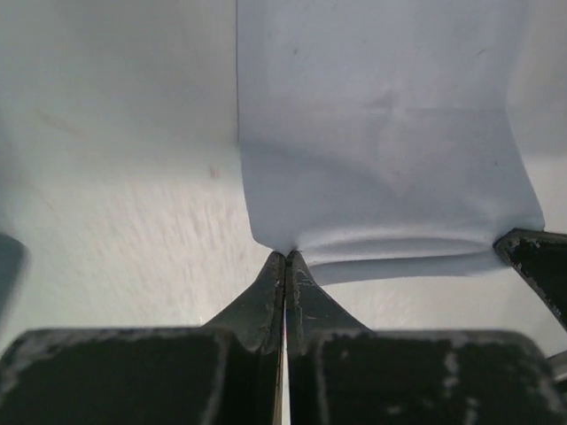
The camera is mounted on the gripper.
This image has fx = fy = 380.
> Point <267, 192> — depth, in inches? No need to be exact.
7 inches
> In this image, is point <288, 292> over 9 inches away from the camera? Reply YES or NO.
NO
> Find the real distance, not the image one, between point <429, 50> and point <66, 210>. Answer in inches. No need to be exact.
7 inches
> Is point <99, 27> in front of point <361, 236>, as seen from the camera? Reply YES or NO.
YES
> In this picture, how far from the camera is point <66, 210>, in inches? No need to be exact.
6 inches
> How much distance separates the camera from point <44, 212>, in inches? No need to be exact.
6 inches
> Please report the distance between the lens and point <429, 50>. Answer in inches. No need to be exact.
7 inches
